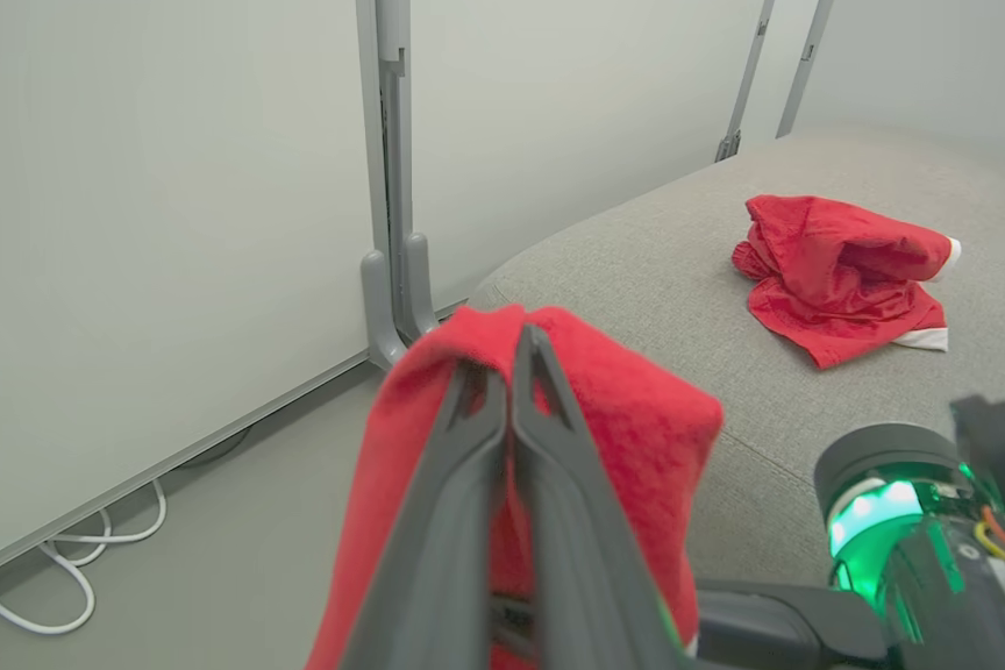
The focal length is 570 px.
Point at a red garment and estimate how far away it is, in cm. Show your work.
Pixel: (835, 259)
Edge pixels: (830, 366), (853, 204)
Size in the image = √((853 - 830)² + (366 - 204)²) = 164 px
Real size ≈ 13.6 cm
Depth = focal length × real size / size in the image = 570 × 13.6 / 164 = 47.3 cm
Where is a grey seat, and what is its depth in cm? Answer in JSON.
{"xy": [634, 268], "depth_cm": 57.1}
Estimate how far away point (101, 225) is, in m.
0.524
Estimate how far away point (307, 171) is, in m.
0.672
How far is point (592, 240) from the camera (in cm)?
63.6
